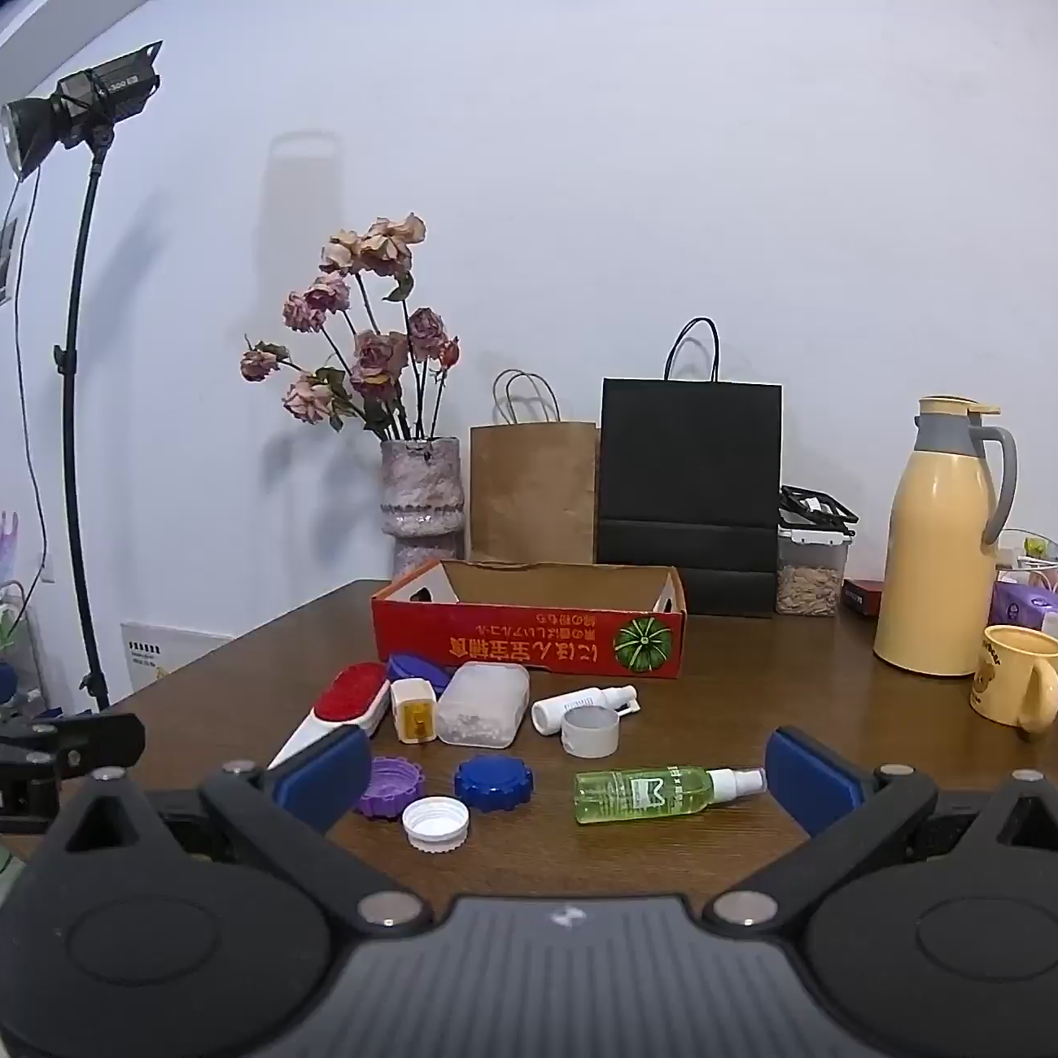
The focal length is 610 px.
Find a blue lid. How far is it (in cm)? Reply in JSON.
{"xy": [494, 780], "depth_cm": 39.3}
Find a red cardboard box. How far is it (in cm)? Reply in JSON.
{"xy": [544, 615], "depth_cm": 61.5}
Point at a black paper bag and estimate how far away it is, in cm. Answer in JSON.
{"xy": [688, 487], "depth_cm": 83.3}
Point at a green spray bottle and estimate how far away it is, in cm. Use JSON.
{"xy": [648, 791], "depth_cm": 37.0}
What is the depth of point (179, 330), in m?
1.035
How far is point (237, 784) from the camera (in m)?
0.077
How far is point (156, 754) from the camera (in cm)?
41.1
